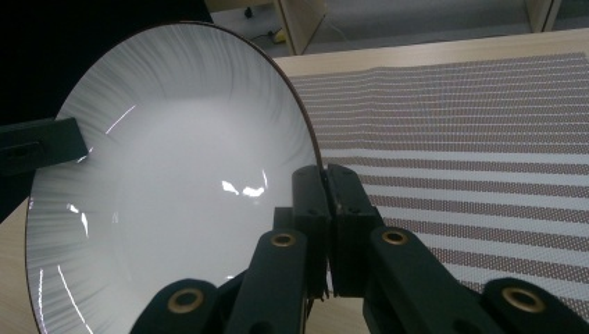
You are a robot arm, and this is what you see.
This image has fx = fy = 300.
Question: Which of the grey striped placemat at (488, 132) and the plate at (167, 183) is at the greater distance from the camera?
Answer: The grey striped placemat.

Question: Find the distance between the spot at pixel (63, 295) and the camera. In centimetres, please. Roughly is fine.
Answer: 17 cm.

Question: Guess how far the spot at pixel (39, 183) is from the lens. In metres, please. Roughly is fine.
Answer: 0.18 m.

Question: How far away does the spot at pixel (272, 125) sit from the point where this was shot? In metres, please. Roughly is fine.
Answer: 0.16 m.

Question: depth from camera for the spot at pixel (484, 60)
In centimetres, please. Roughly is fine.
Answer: 37 cm.

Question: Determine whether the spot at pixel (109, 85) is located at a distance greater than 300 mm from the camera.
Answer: No.

